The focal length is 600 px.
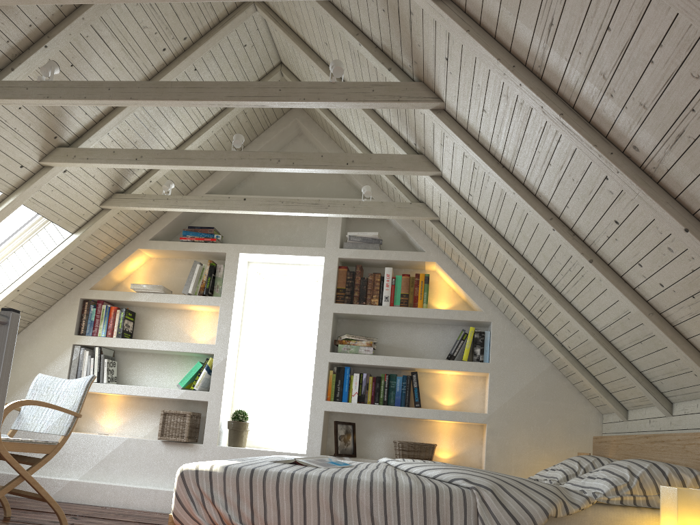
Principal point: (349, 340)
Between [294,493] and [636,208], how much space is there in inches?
54.2

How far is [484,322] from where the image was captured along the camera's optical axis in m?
3.92

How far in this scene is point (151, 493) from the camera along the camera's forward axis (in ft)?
12.8

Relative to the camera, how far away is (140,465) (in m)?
4.01

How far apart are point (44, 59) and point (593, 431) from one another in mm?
3527

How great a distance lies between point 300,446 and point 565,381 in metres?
1.78

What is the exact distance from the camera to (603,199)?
6.15 ft

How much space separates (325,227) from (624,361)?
2356 millimetres

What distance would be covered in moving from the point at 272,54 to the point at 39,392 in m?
2.43

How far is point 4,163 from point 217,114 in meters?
1.31

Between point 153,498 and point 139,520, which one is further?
point 153,498

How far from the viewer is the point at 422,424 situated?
401 centimetres

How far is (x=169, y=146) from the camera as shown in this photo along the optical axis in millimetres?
3763

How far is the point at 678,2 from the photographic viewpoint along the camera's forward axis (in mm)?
1091

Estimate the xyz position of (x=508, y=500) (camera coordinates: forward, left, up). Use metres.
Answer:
(1.87, -0.50, -0.50)

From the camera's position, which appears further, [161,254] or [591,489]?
[161,254]

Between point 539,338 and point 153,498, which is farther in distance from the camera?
point 153,498

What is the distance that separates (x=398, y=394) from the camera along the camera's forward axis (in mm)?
3897

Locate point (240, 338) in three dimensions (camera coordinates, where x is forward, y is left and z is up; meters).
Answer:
(4.28, 0.78, 0.01)

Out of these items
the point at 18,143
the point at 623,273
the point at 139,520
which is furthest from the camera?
the point at 139,520

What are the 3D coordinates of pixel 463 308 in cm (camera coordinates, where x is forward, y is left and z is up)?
(411, -77, 22)

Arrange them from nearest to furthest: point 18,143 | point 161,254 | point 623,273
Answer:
point 623,273 < point 18,143 < point 161,254

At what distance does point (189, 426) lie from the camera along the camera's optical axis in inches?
157
